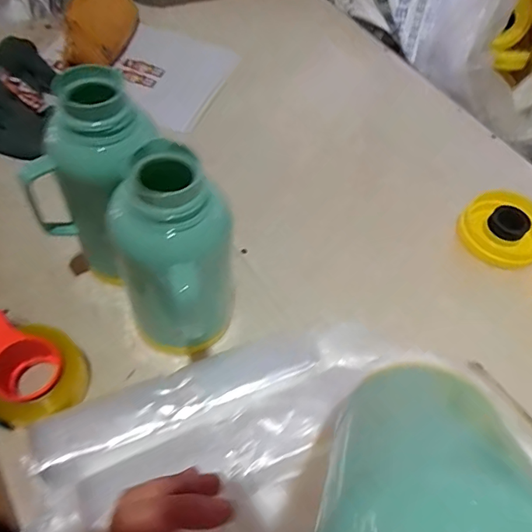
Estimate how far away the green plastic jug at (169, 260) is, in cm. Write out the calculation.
Opposite edges: (146, 145), (206, 349)
Physical size ≈ 24.1 cm
Size in the image = √((206 − 146)² + (349 − 145)²) = 213 px
Focal length ≈ 460 px
Distance = focal length × physical size ÷ size in the image = 460 × 24.1 ÷ 213 = 52.0 cm
